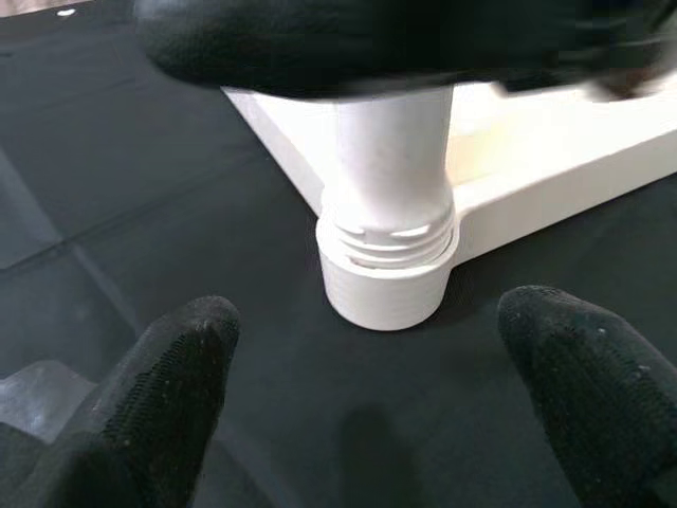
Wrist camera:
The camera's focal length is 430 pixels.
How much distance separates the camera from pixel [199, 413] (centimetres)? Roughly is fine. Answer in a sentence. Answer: In this image, the depth of pixel [199, 413] is roughly 8 cm.
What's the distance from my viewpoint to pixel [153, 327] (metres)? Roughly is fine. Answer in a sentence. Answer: The estimated depth of pixel [153, 327] from the camera is 0.08 m.
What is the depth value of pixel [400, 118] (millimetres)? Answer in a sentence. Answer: From where the picture was taken, pixel [400, 118] is about 118 mm away.
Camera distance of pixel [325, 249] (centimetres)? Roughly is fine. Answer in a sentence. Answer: In this image, the depth of pixel [325, 249] is roughly 17 cm.
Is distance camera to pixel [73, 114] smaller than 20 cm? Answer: No
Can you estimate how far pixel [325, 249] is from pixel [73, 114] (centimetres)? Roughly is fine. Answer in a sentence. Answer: Between pixel [73, 114] and pixel [325, 249], the distance is 28 cm.
